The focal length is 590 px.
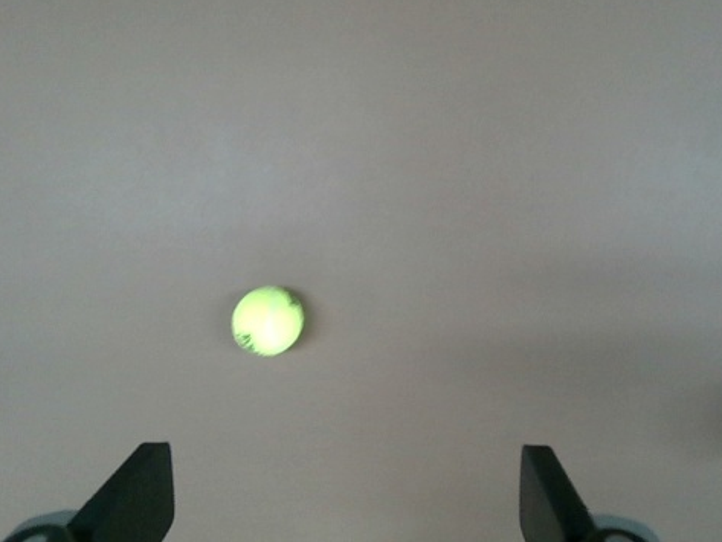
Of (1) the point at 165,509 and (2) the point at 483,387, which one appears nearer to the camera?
(1) the point at 165,509

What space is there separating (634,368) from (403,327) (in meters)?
0.249

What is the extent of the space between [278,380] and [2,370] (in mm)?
307

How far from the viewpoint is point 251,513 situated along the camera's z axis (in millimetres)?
662

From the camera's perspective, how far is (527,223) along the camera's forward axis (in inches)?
24.16

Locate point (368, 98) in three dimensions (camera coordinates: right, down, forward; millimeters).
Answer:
(8, -180, 613)

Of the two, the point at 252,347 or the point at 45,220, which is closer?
the point at 252,347

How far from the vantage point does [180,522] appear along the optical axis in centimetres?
66.8

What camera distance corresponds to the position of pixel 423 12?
0.602 meters

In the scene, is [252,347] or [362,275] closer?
[252,347]

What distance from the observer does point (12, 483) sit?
67.6cm

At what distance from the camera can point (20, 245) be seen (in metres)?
0.651

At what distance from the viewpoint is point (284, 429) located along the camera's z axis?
651 millimetres

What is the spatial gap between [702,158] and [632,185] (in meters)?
0.078

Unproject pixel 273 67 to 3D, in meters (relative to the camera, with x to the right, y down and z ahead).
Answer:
(-0.091, -0.213, 0.617)

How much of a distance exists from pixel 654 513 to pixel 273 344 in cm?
44.8

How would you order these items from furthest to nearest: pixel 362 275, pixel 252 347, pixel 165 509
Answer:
pixel 362 275 → pixel 252 347 → pixel 165 509

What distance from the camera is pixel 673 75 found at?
591 mm

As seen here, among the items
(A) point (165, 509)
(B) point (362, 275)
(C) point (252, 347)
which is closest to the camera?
(A) point (165, 509)

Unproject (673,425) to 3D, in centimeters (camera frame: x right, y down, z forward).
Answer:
(33.5, 16.5, 62.2)

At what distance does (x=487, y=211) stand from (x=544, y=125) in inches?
4.17

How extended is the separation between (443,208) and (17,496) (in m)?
0.571

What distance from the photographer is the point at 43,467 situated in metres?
0.672
